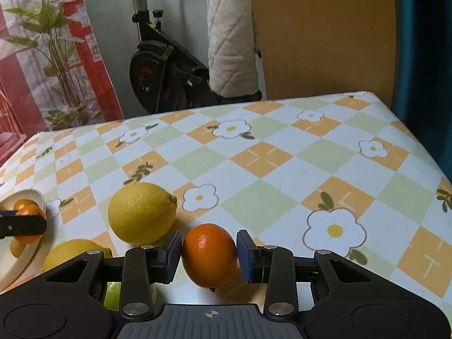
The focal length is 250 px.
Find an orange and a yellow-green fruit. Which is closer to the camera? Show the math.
Orange: at (208, 247), depth ≈ 13.3 cm
Yellow-green fruit: at (142, 211), depth ≈ 19.7 cm
Comparison: 13.3 < 19.7
Answer: orange
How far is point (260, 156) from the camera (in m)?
0.29
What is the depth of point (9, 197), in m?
0.31
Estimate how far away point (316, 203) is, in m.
0.22
